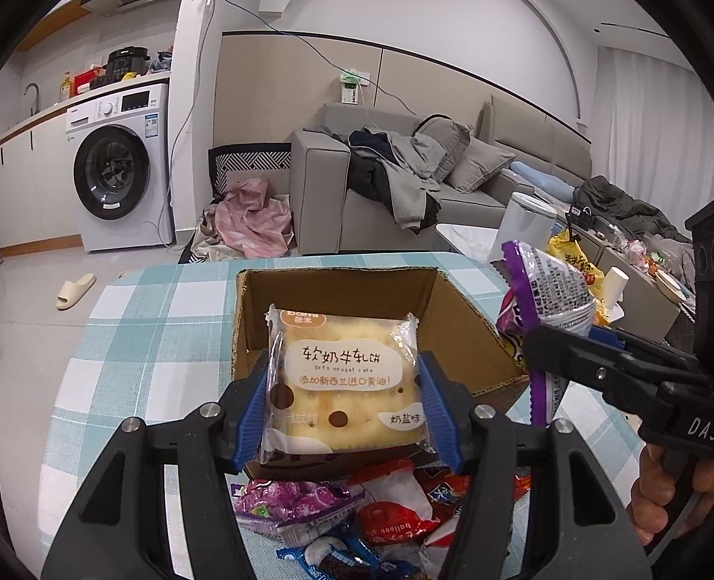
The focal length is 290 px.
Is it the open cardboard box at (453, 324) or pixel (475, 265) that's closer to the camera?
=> the open cardboard box at (453, 324)
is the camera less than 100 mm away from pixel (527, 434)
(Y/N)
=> Y
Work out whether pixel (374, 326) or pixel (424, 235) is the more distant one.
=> pixel (424, 235)
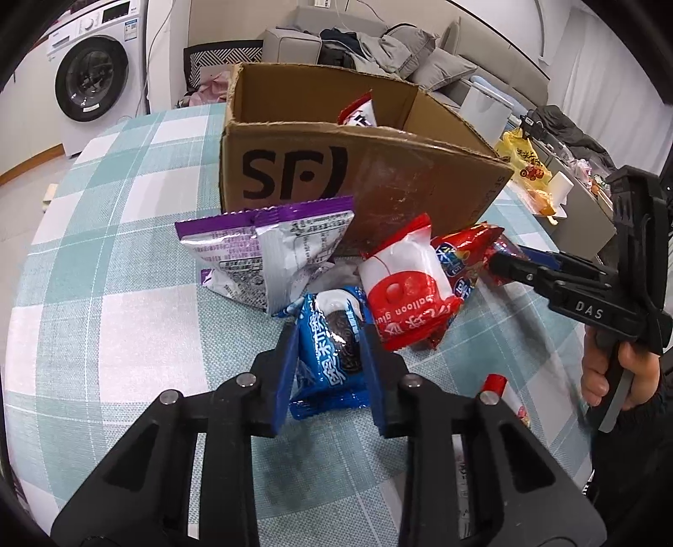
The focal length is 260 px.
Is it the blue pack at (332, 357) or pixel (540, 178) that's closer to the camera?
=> the blue pack at (332, 357)
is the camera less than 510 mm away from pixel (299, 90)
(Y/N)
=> Y
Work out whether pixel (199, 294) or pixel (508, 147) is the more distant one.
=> pixel (508, 147)
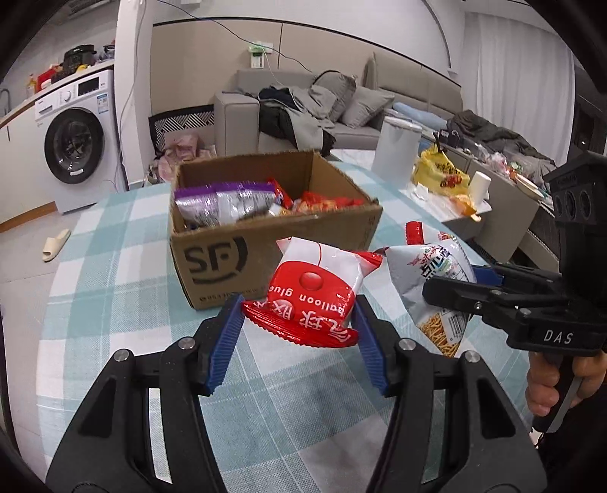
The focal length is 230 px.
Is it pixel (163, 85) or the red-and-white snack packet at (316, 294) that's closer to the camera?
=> the red-and-white snack packet at (316, 294)
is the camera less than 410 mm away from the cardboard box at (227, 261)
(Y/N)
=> Y
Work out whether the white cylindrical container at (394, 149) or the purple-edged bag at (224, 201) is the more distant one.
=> the white cylindrical container
